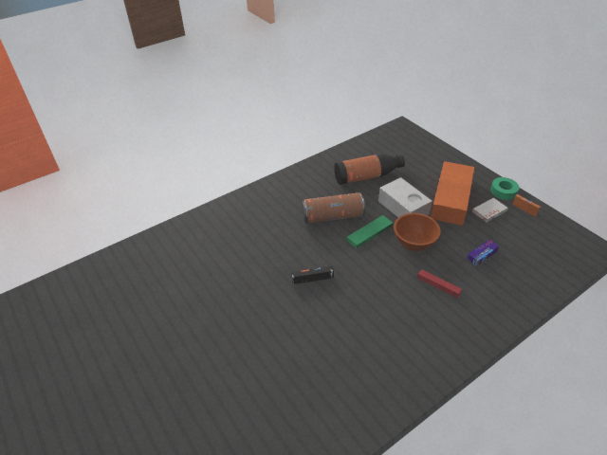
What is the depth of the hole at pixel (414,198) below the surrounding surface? 0.008 m
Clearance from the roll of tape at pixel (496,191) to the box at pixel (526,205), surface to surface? 0.014 m
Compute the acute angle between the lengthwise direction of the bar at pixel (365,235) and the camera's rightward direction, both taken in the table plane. 38 deg
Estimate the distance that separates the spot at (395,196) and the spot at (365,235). 0.119 m
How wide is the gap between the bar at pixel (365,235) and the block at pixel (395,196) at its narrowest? 0.029 m
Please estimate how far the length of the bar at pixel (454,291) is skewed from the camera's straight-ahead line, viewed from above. 52 deg
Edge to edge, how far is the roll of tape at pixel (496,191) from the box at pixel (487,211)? 0.019 m
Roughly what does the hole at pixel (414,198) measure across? 0.032 m
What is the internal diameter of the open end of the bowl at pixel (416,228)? 0.087 m
